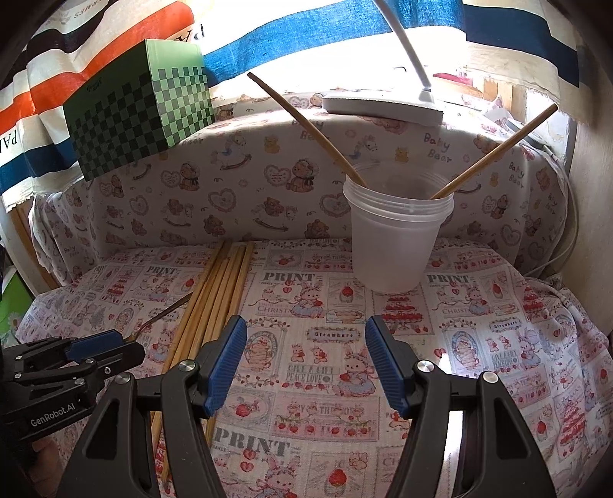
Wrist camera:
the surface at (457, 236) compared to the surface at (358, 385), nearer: the surface at (358, 385)
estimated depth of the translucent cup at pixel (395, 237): 17cm
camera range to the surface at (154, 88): 15cm
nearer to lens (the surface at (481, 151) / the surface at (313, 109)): the surface at (481, 151)
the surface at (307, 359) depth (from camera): 17cm
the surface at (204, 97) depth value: 25cm
